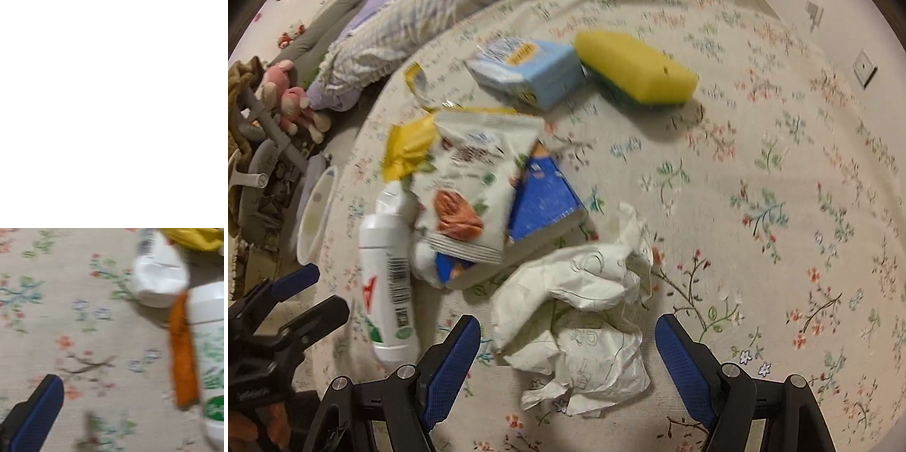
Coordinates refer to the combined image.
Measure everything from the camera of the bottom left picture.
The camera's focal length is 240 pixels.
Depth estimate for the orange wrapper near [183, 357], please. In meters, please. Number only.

0.149

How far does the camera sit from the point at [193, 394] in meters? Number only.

0.146

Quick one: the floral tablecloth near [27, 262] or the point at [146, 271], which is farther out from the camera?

floral tablecloth near [27, 262]

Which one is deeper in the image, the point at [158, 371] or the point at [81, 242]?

point at [81, 242]

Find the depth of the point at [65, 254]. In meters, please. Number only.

0.189

